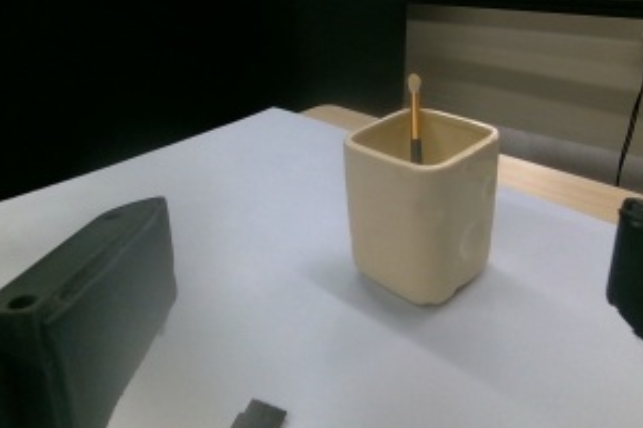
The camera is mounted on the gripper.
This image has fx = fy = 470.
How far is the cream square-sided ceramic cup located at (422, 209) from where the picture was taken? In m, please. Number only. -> 0.280
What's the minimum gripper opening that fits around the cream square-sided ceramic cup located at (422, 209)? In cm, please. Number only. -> 9.8
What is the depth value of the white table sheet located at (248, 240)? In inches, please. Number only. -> 16.2
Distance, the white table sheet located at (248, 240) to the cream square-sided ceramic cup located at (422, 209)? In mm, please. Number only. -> 189
